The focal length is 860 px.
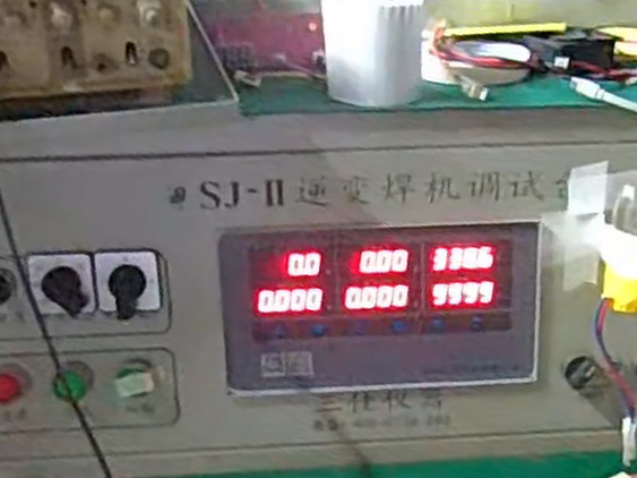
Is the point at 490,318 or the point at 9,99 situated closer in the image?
the point at 9,99

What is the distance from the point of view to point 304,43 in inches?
29.42

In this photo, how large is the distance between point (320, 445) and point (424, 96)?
11.86 inches

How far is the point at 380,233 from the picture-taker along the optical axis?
688 millimetres

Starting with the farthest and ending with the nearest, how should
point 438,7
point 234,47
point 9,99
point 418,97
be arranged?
point 438,7 > point 234,47 > point 418,97 > point 9,99

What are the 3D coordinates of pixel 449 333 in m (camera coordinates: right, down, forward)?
(0.109, 0.079, 0.705)

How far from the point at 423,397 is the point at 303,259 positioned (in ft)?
0.510

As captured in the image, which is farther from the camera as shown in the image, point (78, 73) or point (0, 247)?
point (0, 247)

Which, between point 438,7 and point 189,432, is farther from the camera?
point 438,7

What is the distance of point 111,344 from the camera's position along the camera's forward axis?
2.264ft

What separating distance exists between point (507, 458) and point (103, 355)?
0.347 m

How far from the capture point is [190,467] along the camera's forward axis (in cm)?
73.2

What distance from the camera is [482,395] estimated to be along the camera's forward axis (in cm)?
71.6

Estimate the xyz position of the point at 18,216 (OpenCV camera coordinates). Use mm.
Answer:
(-223, -15, 669)

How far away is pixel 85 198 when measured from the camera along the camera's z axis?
67.2 centimetres

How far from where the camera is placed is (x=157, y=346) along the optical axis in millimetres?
702

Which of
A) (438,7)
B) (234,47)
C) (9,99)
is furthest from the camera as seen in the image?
(438,7)

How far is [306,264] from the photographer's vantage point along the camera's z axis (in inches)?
27.32

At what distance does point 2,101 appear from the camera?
58.2 centimetres

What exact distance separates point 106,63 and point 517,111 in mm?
306

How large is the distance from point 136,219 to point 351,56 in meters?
0.207

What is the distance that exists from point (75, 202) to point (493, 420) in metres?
0.380

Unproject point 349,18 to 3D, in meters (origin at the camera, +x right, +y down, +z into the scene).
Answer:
(0.024, -0.163, 0.655)
